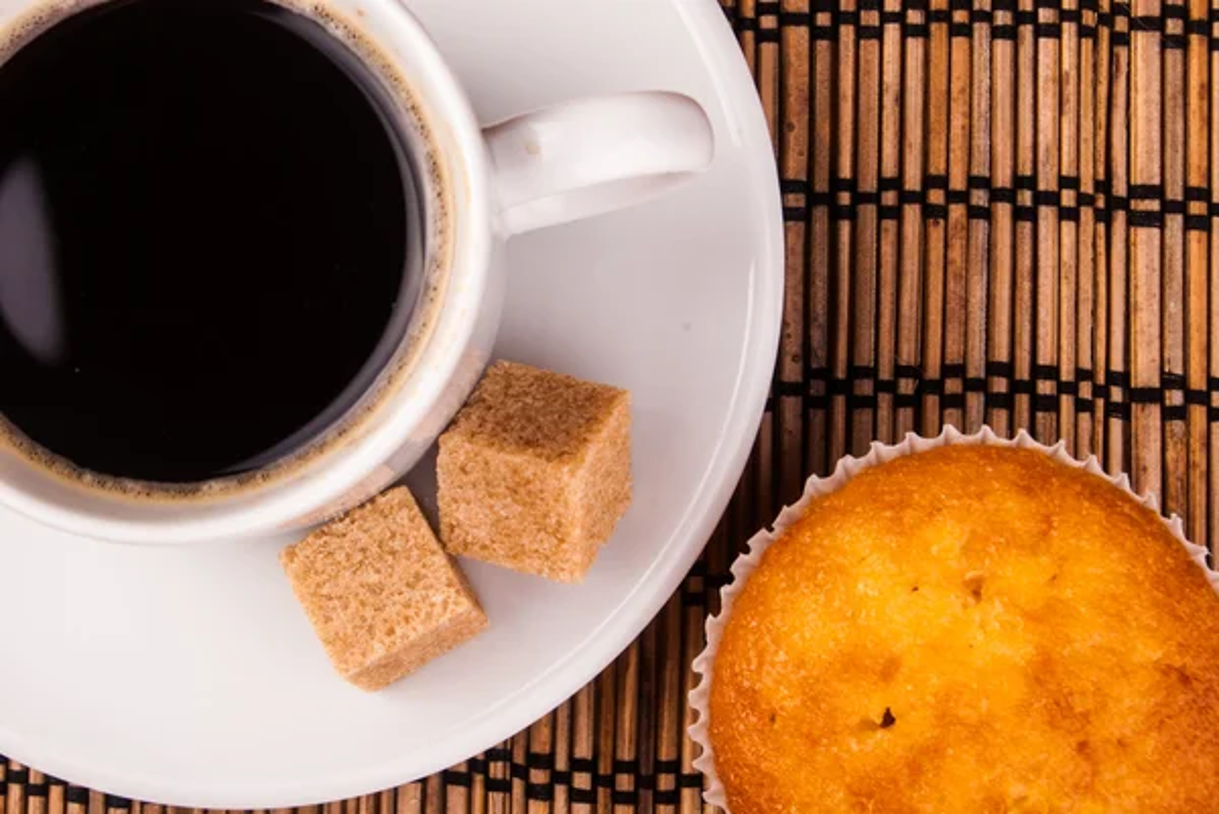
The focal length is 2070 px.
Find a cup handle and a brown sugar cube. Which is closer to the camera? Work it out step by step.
Cup handle: at (596, 155), depth ~ 21.1 cm
Brown sugar cube: at (535, 471), depth ~ 24.0 cm
Compare the depths: 21.1 < 24.0
Answer: cup handle
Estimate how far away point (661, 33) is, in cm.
24.4
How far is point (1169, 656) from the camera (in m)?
0.239
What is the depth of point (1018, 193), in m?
0.277
